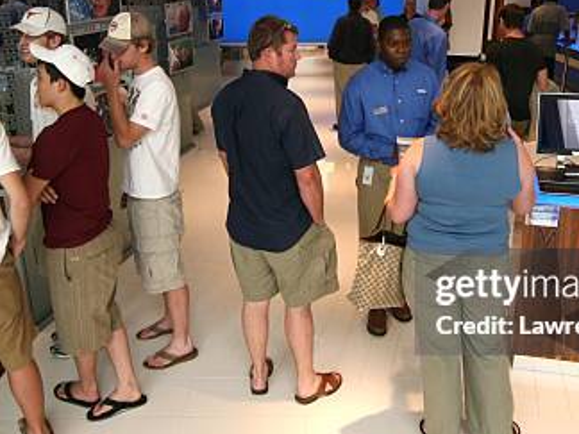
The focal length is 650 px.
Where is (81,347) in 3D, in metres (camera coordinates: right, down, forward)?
(-0.87, 0.54, 2.77)

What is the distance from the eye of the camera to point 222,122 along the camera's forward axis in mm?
2632

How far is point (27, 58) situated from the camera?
96.8 inches

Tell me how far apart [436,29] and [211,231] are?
253 centimetres

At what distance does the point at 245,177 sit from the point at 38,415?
1.27m

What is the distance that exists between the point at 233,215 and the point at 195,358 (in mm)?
975

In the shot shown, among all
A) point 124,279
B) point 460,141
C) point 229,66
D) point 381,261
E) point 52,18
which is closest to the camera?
point 460,141

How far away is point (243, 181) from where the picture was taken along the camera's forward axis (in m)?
2.68

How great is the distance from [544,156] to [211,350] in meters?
1.98

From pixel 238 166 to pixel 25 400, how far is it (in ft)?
4.07

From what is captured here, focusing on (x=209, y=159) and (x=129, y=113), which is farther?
(x=209, y=159)

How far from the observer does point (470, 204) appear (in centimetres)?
230

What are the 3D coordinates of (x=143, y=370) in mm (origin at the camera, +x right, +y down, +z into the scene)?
(-720, 760, 3296)

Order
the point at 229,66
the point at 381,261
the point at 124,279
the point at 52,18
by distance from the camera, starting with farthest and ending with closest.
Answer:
the point at 229,66
the point at 124,279
the point at 381,261
the point at 52,18

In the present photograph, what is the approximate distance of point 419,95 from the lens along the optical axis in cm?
330

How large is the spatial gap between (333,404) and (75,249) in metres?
1.34

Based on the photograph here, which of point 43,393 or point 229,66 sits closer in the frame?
point 43,393

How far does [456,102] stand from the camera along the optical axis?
86.3 inches

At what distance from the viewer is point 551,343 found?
10.3 ft

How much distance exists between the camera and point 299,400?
119 inches

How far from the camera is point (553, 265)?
2982 millimetres

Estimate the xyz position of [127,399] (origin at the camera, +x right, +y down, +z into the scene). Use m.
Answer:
(-0.73, 0.82, 3.01)
